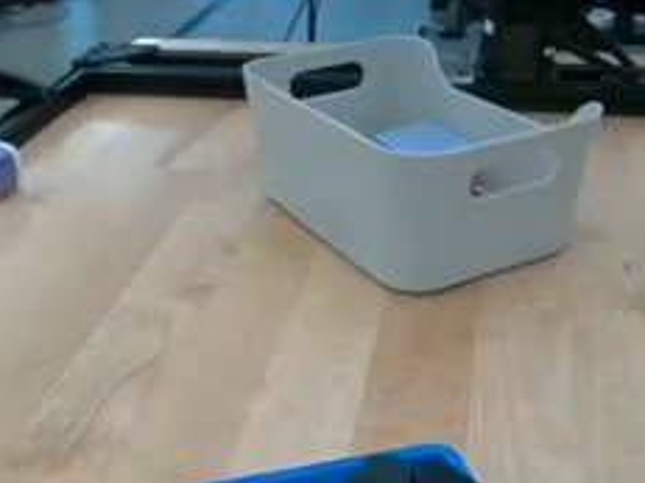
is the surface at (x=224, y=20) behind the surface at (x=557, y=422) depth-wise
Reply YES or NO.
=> YES
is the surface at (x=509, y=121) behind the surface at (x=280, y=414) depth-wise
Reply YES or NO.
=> YES
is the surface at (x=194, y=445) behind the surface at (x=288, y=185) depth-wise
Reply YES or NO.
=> NO
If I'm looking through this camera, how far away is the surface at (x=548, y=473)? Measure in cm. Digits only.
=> 35.5
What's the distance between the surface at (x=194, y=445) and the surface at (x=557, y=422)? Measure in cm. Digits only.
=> 15.6
